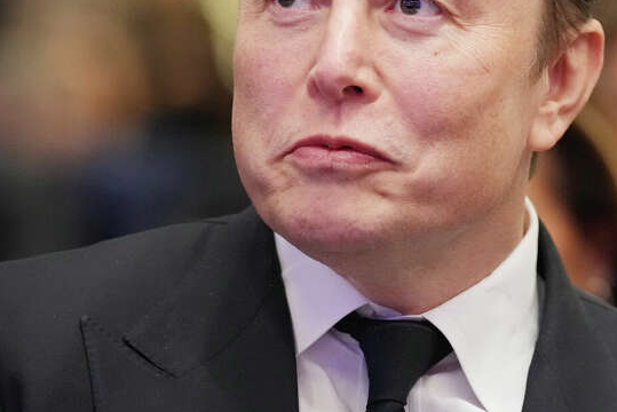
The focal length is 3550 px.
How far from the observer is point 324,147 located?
3.92 m

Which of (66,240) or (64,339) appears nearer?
(64,339)

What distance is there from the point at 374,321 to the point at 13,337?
45cm

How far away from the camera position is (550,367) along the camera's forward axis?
14.2ft

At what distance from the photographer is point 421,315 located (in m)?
4.27

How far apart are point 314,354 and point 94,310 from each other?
28 centimetres

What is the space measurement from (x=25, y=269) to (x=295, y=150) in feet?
1.49

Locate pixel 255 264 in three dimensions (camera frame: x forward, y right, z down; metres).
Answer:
(4.37, -0.06, 0.07)

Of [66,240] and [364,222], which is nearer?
[364,222]

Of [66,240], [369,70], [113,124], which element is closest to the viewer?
[369,70]

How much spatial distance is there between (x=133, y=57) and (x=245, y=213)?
1099cm

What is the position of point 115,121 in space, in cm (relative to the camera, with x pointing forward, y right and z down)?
(1584, -86, -38)

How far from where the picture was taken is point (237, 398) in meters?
4.12

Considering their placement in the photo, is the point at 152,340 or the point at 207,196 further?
the point at 207,196

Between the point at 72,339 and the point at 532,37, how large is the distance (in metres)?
0.65

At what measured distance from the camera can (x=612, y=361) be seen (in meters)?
4.47

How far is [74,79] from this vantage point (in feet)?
53.9

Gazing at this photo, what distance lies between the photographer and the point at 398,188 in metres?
3.94

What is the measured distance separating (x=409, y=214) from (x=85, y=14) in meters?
17.4

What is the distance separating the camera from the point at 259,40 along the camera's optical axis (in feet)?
13.3

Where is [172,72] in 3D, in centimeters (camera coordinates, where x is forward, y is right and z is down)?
(1246, -48, -47)

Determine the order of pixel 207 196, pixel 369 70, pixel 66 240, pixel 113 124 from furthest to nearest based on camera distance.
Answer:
pixel 113 124, pixel 66 240, pixel 207 196, pixel 369 70

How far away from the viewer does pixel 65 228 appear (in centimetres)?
1230
